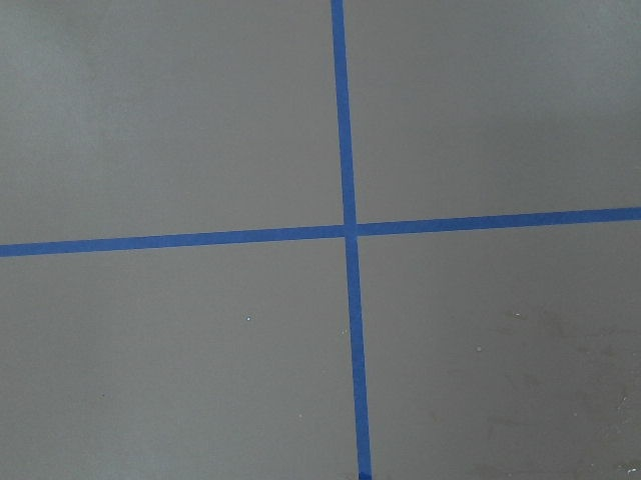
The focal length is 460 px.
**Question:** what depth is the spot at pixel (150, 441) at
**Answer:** 0.379 m

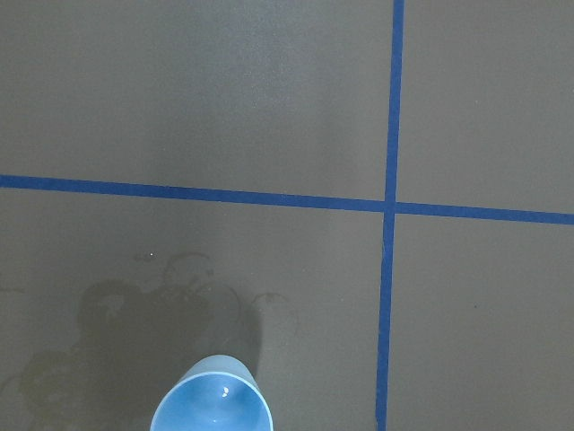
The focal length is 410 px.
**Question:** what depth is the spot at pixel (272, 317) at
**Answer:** 0.347 m

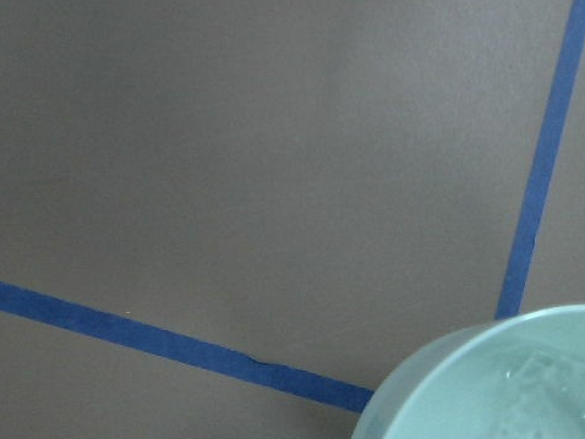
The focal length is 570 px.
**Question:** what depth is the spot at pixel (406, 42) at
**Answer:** 0.263 m

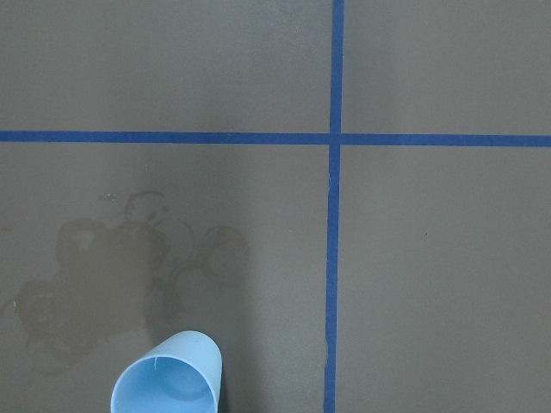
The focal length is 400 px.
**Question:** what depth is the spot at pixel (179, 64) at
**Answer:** 0.354 m

